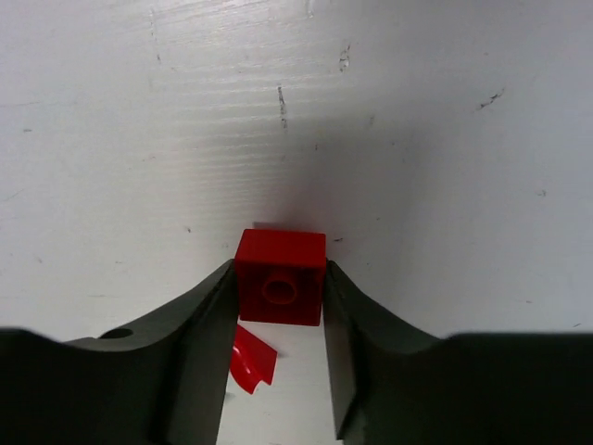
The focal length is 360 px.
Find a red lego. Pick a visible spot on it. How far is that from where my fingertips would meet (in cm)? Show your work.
Where the fingertips would meet: at (281, 268), depth ≈ 14.9 cm
Red lego: at (279, 263), depth ≈ 12.8 cm
Ahead = object depth − fingertip depth = 12.8 − 14.9 = -2.1 cm
Right of the fingertips ≈ 0.0 cm
Down from the fingertips ≈ -0.4 cm
Distance = √(ahead² + right² + down²) = √((-2.1)² + 0.0² + (-0.4)²) = 2.1 cm
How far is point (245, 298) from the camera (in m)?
0.139
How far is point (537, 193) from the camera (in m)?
0.126
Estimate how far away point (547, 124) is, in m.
0.113
